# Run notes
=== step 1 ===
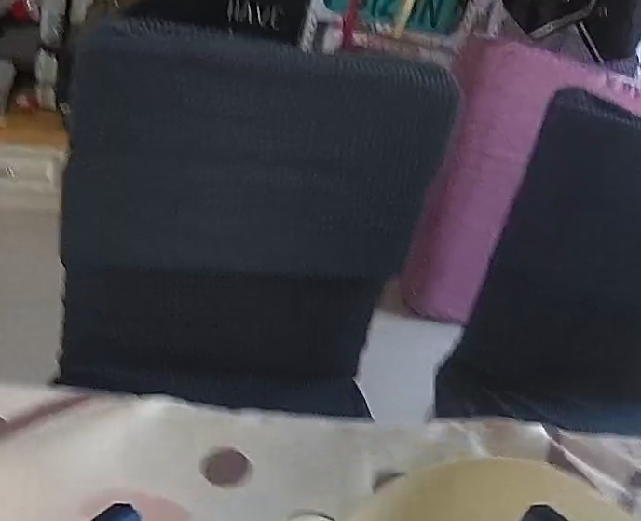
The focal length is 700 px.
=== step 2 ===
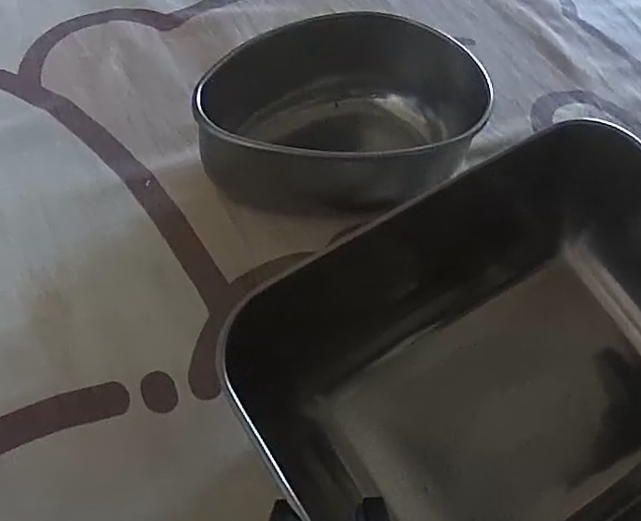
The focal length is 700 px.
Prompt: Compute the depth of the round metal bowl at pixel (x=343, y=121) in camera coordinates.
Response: Around 29 centimetres

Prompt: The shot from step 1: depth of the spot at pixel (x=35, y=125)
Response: Around 182 centimetres

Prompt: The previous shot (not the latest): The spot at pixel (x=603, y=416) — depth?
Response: Around 99 centimetres

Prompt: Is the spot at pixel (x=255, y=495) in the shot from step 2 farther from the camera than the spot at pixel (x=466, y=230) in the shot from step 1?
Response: No

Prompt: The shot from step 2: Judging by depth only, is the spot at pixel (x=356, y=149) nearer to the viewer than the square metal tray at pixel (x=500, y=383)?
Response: No

